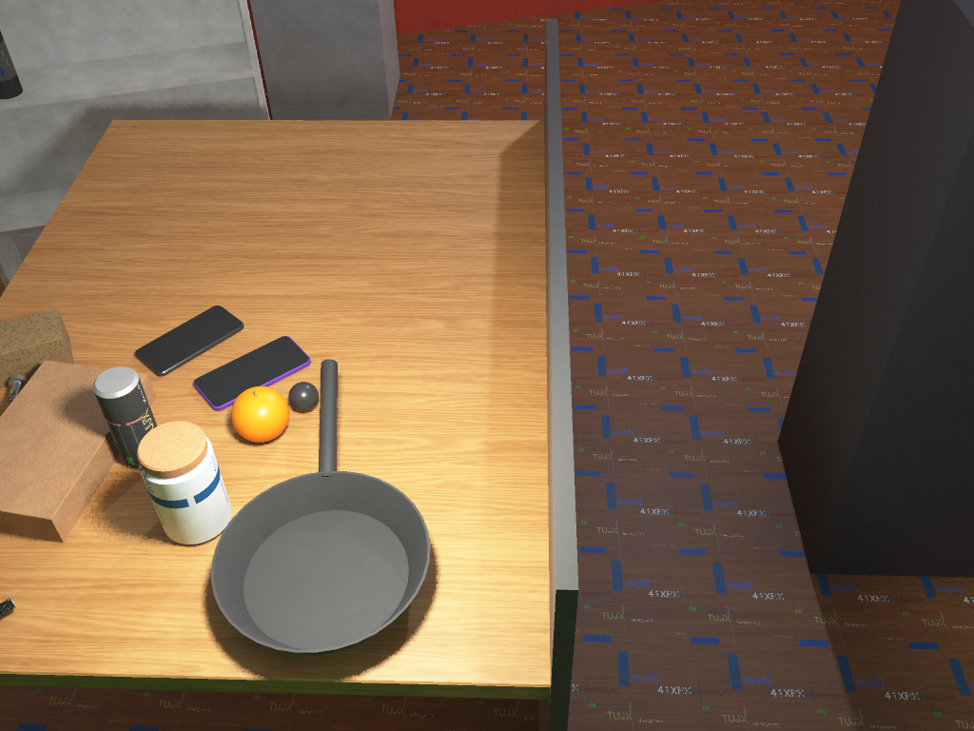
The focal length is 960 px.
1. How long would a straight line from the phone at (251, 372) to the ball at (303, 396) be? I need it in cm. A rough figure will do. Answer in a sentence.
The phone at (251, 372) and the ball at (303, 396) are 12 cm apart.
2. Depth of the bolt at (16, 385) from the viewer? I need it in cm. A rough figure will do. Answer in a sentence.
The scene depth at the bolt at (16, 385) is 130 cm.
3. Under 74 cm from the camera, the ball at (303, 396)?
no
